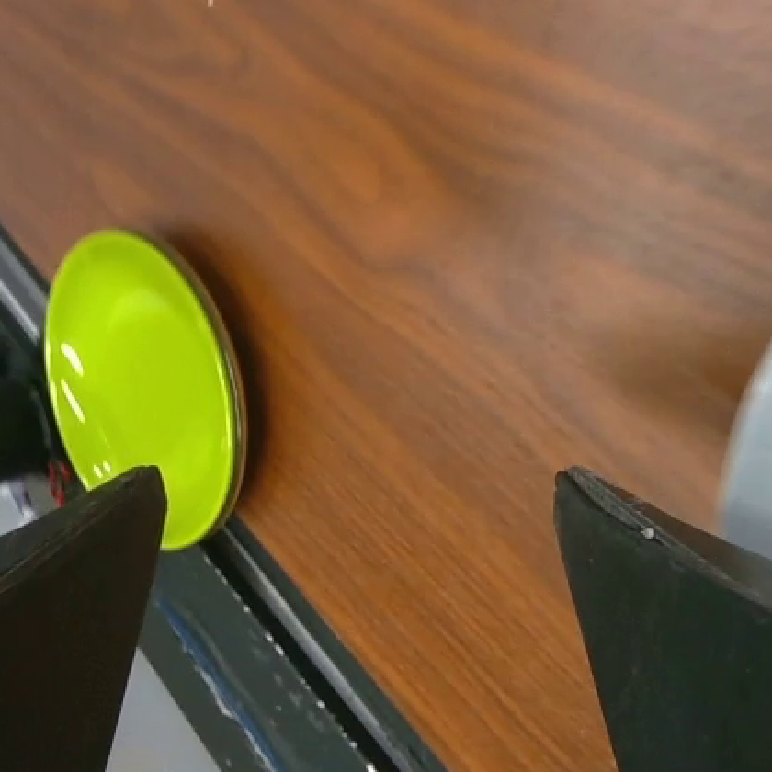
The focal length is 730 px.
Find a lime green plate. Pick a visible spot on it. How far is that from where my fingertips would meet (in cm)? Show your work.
Where the fingertips would meet: at (355, 480), depth ≈ 14.9 cm
Lime green plate: at (140, 368), depth ≈ 35.9 cm
Ahead = object depth - fingertip depth = 35.9 - 14.9 = 21.0 cm
Right of the fingertips ≈ -10.8 cm
Down from the fingertips ≈ -3.0 cm
Total distance = sqrt(ahead^2 + right^2 + down^2) = sqrt(21.0^2 + (-10.8)^2 + (-3.0)^2) = 23.8 cm
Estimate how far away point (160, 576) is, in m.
0.399
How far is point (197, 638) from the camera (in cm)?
38.6
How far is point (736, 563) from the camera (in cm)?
9.1
